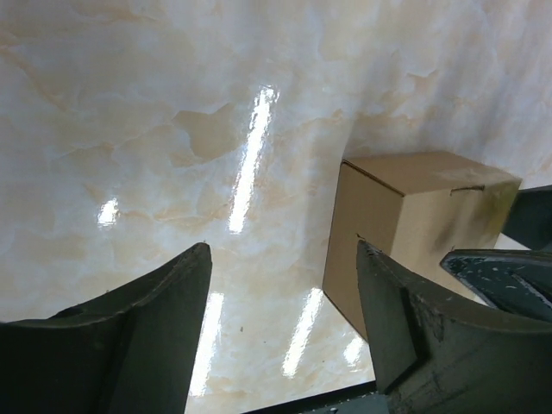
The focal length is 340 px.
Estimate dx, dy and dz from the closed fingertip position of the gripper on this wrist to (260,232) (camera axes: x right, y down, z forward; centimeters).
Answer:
(-1.4, -0.3, 7.5)

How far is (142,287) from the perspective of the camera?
0.093 metres

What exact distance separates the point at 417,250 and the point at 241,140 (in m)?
0.124

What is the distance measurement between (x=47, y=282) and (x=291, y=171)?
15.1 cm

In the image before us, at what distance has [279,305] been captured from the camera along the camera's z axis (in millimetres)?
262

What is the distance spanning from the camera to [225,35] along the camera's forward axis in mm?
164

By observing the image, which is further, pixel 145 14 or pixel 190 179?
pixel 190 179

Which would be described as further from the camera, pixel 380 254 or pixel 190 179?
pixel 190 179

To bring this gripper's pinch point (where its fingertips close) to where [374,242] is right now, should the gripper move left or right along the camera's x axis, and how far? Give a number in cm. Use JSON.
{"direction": "right", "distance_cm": 5.7}

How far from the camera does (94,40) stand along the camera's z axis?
143 millimetres

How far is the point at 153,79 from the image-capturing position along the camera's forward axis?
6.26 inches

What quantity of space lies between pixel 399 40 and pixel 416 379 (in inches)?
7.74

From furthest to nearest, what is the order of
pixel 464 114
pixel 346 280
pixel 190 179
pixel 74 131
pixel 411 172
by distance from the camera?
pixel 464 114 → pixel 346 280 → pixel 411 172 → pixel 190 179 → pixel 74 131

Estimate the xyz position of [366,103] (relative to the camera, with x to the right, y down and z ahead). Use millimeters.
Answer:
(55, -67, 216)

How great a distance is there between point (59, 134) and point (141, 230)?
0.207ft

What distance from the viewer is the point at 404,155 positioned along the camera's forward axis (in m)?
0.245

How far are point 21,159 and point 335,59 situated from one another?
0.550 ft

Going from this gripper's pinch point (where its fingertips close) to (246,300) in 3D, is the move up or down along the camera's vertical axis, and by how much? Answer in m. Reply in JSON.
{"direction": "down", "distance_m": 0.048}

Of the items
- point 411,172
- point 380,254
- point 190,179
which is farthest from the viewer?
point 411,172

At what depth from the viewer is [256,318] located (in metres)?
0.257

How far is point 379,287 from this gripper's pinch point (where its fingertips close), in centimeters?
5.0

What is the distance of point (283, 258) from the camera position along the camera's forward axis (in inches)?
9.55

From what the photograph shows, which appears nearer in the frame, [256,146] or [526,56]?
[256,146]

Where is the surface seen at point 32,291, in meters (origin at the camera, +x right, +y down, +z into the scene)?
(-0.131, 0.044, 0.176)

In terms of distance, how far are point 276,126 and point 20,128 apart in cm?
12.3

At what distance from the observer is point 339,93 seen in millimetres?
205

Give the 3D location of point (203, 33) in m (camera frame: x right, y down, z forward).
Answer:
(-0.037, -0.083, 0.160)
